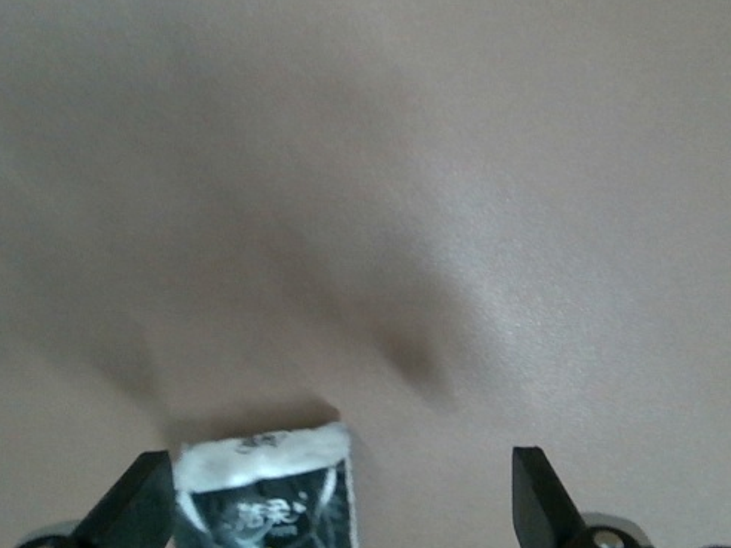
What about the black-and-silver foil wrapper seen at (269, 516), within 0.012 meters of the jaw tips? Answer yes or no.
No.

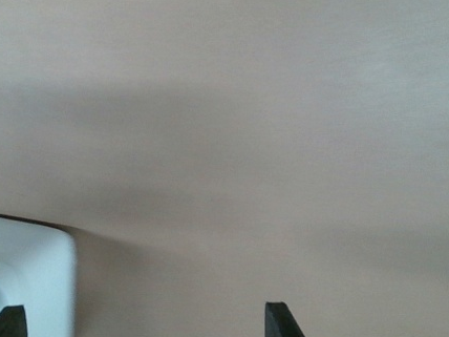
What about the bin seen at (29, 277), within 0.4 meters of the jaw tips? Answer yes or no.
Yes.

